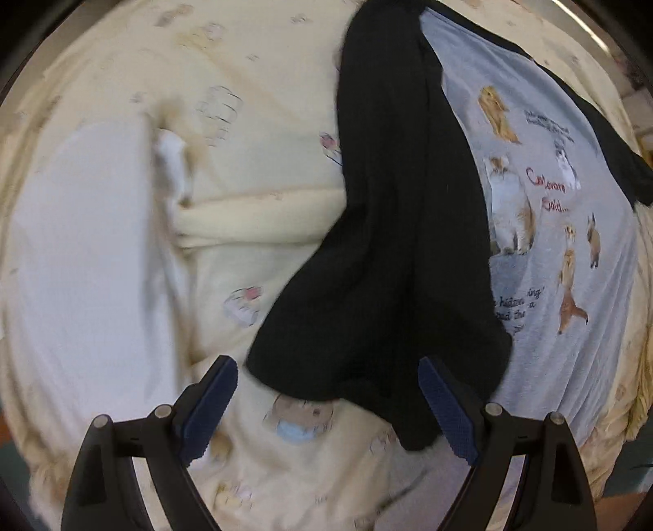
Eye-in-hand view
Input: If I'm looking through this camera, how far away is the spot at (205, 107)? [centimetres]
Output: 16.1 cm.
Input: camera to the spot at (494, 385) distance pls
[centimetres]
Output: 15.2 cm.
Input: Give the depth of the spot at (213, 137) relative to the camera. [centimetres]
Output: 16.5 cm.
